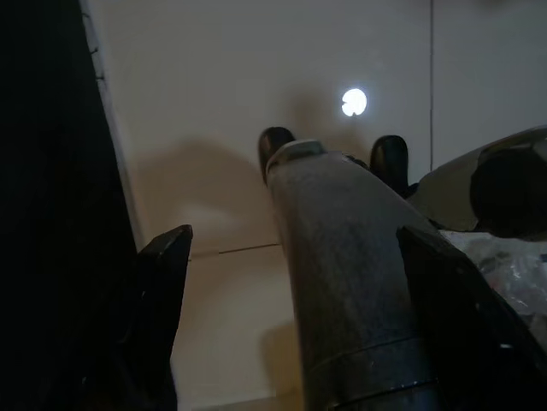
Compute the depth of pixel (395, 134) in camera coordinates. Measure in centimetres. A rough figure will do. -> Close to 62 cm.
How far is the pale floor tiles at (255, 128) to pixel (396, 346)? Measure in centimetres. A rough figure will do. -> It's about 53 cm.
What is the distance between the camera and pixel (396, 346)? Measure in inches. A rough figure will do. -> 4 in from the camera.
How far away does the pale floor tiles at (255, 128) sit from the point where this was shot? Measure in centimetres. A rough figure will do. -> Depth: 59 cm.
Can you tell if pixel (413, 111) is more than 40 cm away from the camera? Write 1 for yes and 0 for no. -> 1
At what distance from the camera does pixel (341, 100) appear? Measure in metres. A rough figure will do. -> 0.59 m, roughly.
